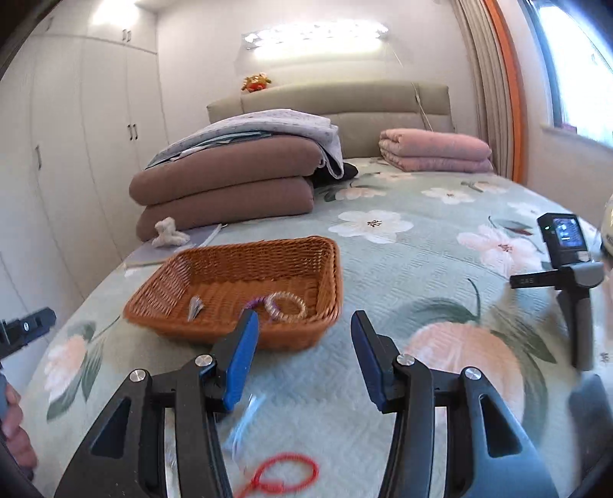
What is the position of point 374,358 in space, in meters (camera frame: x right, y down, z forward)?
(0.025, 0.038, 0.078)

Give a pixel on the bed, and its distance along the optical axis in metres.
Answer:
(422,245), 0.423 metres

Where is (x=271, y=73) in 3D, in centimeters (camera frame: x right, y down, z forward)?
(-26.8, -143.6, 144.2)

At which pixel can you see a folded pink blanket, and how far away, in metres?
(437, 149), 0.998 metres

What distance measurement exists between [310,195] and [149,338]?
534mm

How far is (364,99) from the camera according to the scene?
138.1 cm

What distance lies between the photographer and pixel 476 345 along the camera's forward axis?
0.206 meters

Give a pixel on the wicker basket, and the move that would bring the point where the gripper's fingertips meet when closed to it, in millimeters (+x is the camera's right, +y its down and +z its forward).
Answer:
[238,268], offset (-113, -14, 249)

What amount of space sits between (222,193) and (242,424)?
1.976ft

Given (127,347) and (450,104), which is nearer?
(127,347)

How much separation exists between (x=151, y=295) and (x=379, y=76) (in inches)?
79.27

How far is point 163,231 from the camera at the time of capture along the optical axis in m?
0.545

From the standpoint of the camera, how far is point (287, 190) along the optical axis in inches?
25.30

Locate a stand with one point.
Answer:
(567,269)

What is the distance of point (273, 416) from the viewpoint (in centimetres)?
18.5

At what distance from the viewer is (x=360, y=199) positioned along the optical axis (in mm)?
723

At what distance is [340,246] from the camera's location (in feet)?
1.514

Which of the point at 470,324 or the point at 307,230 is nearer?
the point at 470,324

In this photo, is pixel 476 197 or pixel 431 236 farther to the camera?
pixel 476 197

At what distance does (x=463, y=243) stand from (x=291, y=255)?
34.8 centimetres

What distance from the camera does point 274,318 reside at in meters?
0.271
